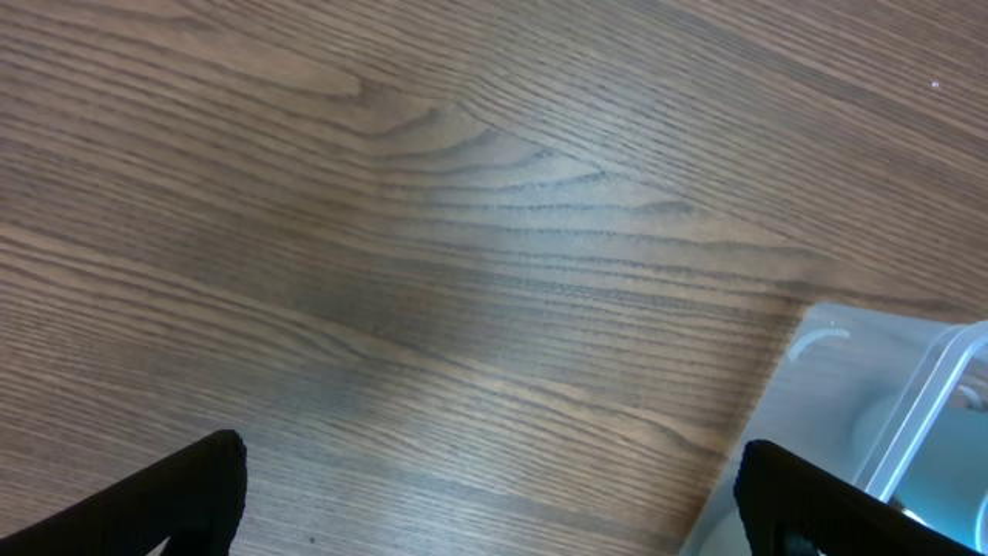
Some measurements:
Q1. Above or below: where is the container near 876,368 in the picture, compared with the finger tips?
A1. In the picture, the container near 876,368 is above the finger tips.

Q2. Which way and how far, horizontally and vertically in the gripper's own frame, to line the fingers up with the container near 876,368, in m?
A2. Move 0.233 meters to the right and 0.111 meters down.

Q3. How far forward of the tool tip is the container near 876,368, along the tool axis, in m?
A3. That'd be 0.179 meters.

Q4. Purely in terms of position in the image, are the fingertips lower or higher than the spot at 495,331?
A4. In the image, the fingertips appear lower than the spot at 495,331.

